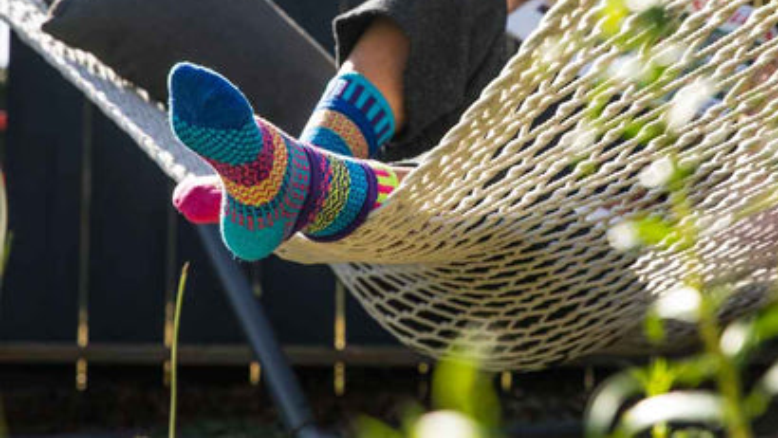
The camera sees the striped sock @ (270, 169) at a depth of 1.84 m.
